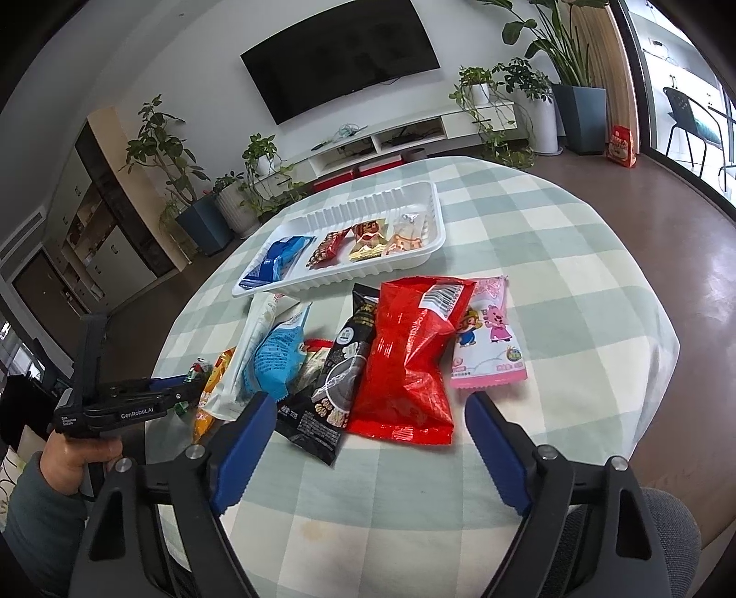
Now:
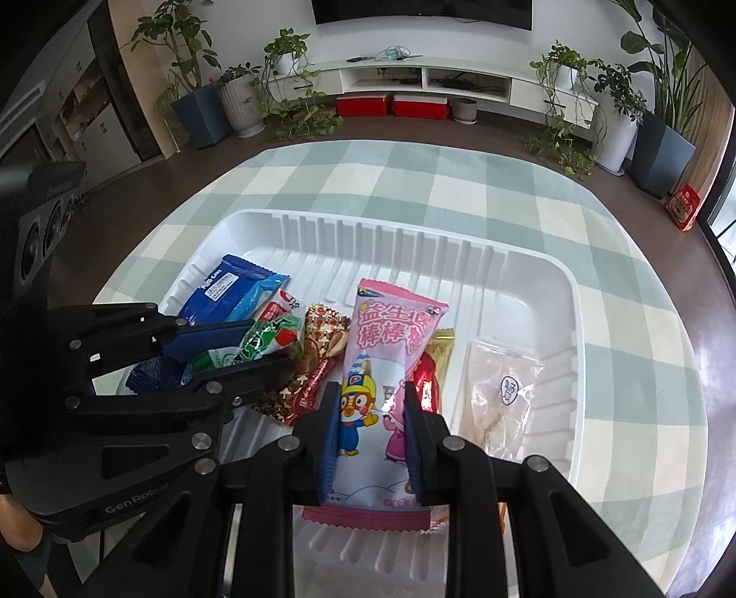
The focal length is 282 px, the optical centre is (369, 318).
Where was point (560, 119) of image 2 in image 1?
[491, 131]
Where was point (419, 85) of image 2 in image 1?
[374, 152]
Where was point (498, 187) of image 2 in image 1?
[408, 177]
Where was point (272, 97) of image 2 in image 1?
[261, 196]
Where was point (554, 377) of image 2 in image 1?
[431, 209]
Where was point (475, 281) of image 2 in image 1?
[395, 206]
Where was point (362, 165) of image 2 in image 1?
[339, 195]
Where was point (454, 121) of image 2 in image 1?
hidden
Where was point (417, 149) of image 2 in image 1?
[365, 179]
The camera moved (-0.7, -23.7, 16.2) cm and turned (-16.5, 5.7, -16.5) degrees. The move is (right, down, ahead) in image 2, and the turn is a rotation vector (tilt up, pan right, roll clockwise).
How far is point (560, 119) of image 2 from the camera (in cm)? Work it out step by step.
Same point in image 1: (491, 131)
Lens distortion: too large to triangulate
Estimated depth ≈ 95.9 cm
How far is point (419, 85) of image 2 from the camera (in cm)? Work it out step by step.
Same point in image 1: (374, 152)
Lens distortion: too large to triangulate
Estimated depth ≈ 123.1 cm
